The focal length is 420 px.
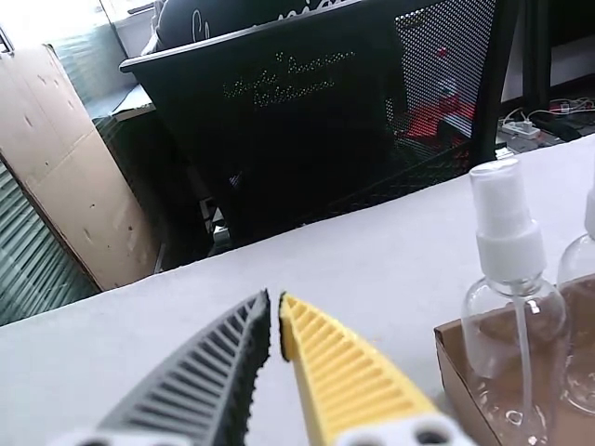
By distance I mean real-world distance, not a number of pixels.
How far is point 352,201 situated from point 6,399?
47.3cm

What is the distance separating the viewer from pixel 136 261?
3.559ft

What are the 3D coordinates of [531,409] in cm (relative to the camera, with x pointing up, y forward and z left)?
(-8.2, 18.7, -10.4)

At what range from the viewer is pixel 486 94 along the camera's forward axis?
55.3 centimetres

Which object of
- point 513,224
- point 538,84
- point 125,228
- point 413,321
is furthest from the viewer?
point 538,84

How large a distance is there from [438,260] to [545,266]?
0.192m

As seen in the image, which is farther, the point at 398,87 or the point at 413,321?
the point at 398,87

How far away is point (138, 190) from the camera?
1.245 m

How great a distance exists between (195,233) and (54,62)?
2.344 ft

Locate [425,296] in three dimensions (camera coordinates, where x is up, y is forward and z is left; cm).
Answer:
(-5.5, 31.9, -9.7)

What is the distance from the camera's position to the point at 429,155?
608 mm

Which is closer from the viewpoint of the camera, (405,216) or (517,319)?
(517,319)

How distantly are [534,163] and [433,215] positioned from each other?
124 mm

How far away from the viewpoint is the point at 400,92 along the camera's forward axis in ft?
1.758

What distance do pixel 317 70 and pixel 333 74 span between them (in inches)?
0.82

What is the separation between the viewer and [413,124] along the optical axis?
57.2 cm

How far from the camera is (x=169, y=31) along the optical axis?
0.708 meters

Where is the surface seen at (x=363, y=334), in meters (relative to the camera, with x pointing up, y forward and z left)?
(-0.080, 0.304, -0.047)

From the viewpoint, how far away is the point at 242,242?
26.11 inches

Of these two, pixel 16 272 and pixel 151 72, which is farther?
pixel 16 272

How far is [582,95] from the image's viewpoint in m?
1.783

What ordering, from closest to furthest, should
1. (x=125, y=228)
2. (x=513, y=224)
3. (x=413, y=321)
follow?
(x=513, y=224)
(x=413, y=321)
(x=125, y=228)

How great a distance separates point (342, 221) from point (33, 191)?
663 millimetres
